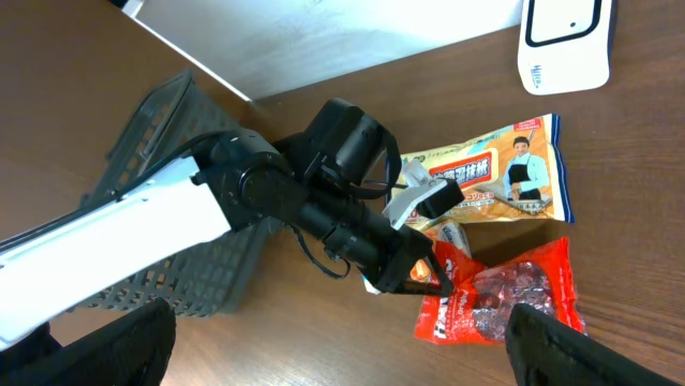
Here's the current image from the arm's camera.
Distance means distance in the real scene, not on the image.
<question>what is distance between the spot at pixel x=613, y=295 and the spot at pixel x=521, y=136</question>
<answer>0.188 metres</answer>
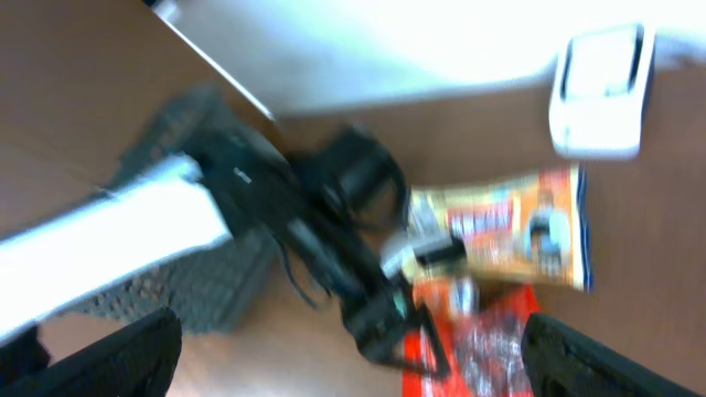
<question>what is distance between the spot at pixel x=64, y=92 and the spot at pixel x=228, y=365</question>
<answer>0.669 metres</answer>
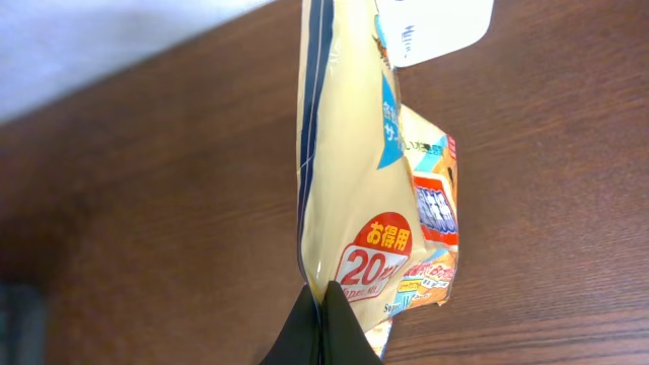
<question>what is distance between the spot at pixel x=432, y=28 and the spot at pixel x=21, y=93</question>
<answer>0.518 metres</answer>
